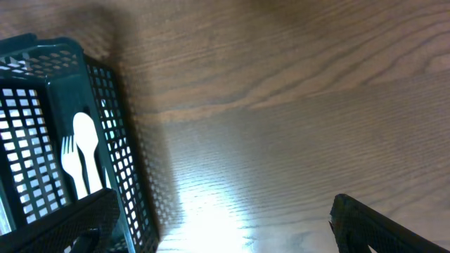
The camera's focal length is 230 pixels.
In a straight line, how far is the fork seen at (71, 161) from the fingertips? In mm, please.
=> 298 millimetres.
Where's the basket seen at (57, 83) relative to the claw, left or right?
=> Left.
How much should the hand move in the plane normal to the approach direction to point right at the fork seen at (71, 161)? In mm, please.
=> Left 208 millimetres, down 102 millimetres.
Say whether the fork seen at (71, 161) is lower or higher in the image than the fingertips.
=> Higher.
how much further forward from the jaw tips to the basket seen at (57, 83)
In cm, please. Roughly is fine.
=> 23 centimetres.
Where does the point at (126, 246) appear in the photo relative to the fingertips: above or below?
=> Below.
